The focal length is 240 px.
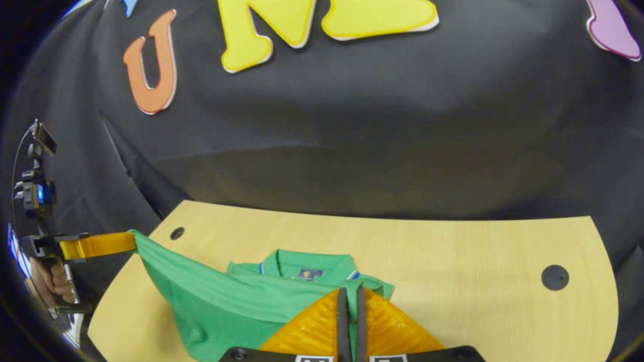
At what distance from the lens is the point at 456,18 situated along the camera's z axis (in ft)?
0.594

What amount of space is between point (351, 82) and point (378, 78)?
1.48 inches

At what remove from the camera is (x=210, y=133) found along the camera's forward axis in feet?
1.503

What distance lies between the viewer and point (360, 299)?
0.384ft

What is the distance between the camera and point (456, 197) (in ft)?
1.123

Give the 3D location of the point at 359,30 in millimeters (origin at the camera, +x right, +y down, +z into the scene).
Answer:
(40, -214, 240)

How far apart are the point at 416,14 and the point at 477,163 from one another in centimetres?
24.8

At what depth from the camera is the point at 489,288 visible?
9.45 inches

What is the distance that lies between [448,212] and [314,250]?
247mm

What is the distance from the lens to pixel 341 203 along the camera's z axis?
17.47 inches

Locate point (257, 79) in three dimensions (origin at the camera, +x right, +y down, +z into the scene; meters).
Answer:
(-0.107, -0.184, 0.342)

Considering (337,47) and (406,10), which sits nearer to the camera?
(406,10)

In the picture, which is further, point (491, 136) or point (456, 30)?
point (491, 136)

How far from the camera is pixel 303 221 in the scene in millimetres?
477

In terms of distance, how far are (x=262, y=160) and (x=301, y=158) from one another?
0.088m

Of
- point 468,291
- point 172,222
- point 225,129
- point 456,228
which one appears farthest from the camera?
point 172,222

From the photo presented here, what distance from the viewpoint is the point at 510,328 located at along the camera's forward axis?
6.79 inches
